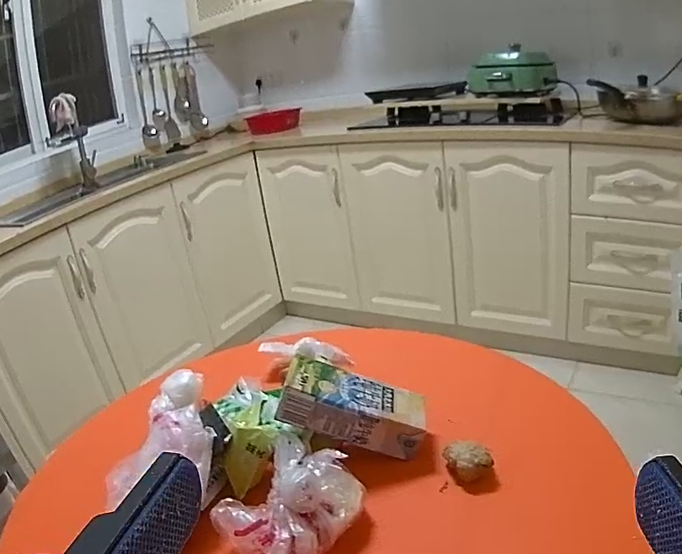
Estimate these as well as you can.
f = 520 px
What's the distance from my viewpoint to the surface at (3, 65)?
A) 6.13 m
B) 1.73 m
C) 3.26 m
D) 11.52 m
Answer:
B
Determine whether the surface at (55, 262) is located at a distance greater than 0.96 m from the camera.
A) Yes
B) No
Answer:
A
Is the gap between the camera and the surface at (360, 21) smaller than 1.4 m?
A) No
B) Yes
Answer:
A
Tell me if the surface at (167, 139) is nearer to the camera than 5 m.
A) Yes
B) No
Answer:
A
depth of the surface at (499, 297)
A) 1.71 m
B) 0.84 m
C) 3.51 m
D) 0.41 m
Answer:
A
